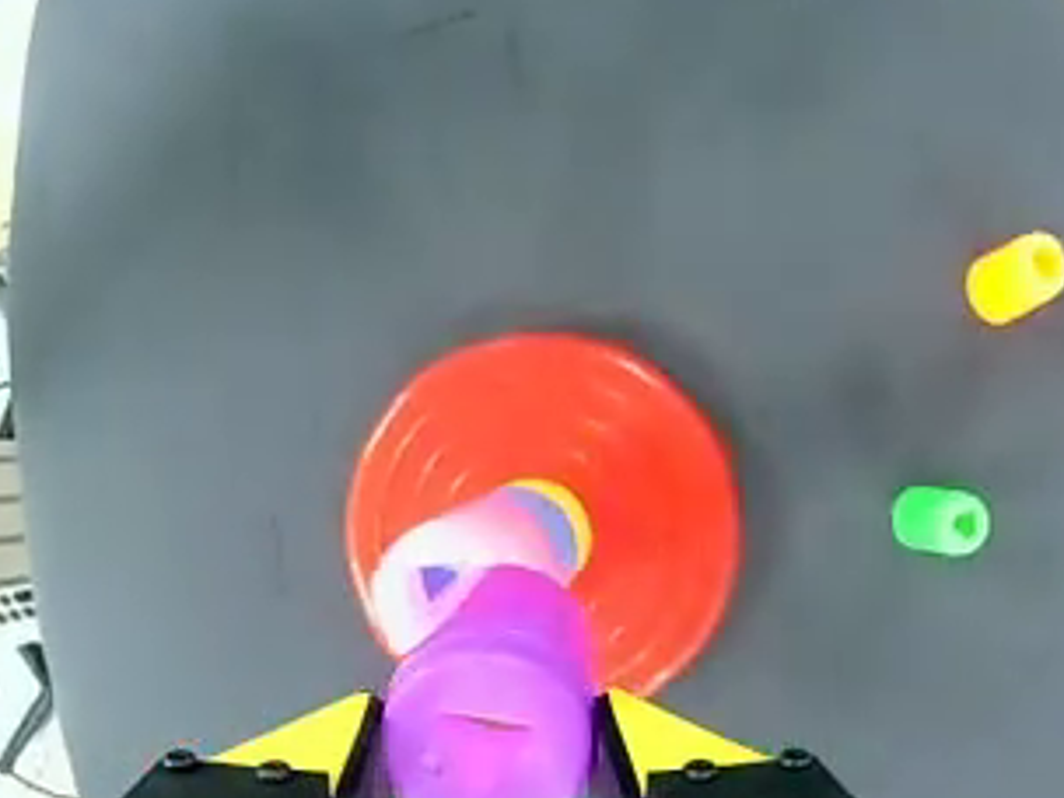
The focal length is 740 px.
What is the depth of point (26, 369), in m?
0.393
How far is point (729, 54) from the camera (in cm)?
31.2
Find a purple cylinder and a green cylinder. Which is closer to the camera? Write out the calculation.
Purple cylinder: at (491, 701), depth ≈ 10.2 cm
Green cylinder: at (932, 519), depth ≈ 26.2 cm
Depths: 10.2 < 26.2
Closer: purple cylinder
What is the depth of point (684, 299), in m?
0.317
